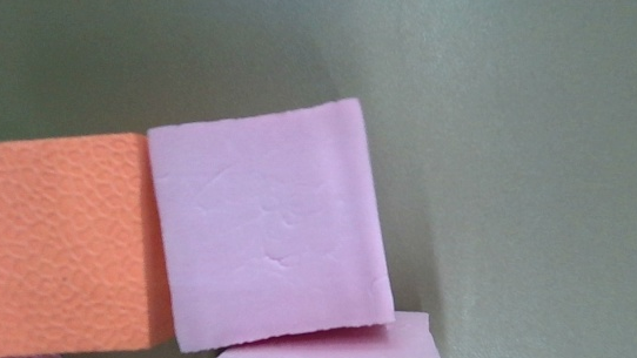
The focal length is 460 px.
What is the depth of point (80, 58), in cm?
18.3
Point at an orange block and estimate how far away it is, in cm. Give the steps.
Pixel: (79, 274)
Endpoints: (70, 138), (83, 351)
Span in pixels = sqrt((83 - 70)^2 + (351 - 138)^2) = 213 px
Physical span: about 5.7 cm
Depth = focal length * physical span / span in pixels = 460 * 5.7 / 213 = 12.3 cm
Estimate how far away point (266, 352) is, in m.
0.117
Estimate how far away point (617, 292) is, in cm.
18.2
